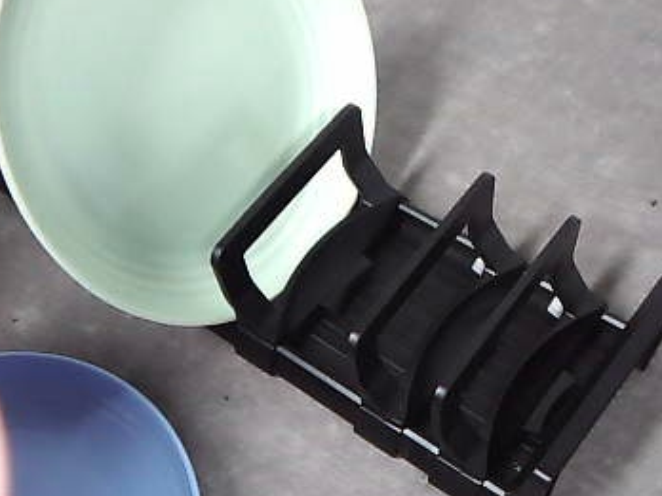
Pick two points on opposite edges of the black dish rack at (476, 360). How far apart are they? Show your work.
Real size ≈ 17.1 cm
Opposite edges: (278, 177), (609, 400)
Size in pixels = √((609 − 278)² + (400 − 177)²) = 399 px
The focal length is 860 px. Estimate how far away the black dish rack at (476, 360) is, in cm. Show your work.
Depth = focal length × real size ÷ size in pixels = 860 × 17.1 ÷ 399 = 36.9 cm
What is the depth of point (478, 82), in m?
0.500
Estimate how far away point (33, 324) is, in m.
0.452
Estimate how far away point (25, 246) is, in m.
0.474
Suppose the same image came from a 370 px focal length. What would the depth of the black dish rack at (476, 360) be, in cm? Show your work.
Depth = focal length × real size ÷ size in pixels = 370 × 17.1 ÷ 399 = 15.9 cm
